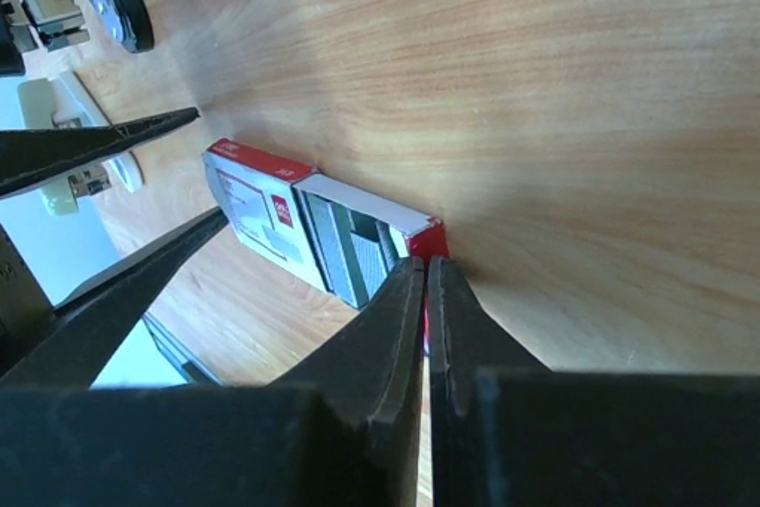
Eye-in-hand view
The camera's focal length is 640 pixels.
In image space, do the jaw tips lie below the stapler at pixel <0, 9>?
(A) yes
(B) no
A
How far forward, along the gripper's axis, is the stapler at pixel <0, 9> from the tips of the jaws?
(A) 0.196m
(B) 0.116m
B
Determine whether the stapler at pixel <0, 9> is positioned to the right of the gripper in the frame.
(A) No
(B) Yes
A
